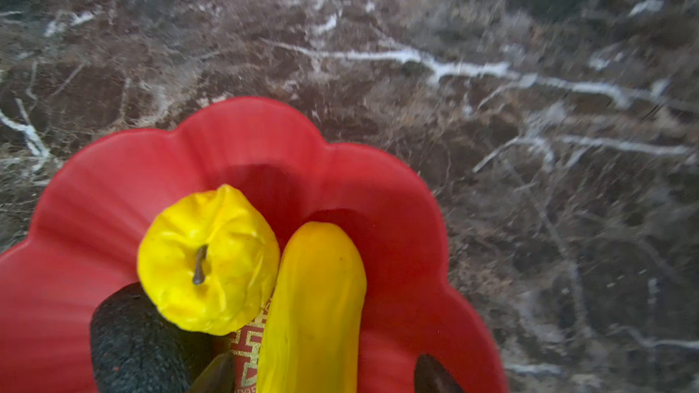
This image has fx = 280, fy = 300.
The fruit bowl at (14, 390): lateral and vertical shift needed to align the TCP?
Left: 15.4 centimetres and down: 5.6 centimetres
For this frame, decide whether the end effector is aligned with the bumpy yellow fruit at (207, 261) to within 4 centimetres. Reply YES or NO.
NO
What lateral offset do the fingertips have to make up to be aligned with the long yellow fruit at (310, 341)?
Left: 0.4 centimetres
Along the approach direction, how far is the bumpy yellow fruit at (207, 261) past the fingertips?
Roughly 3.9 centimetres
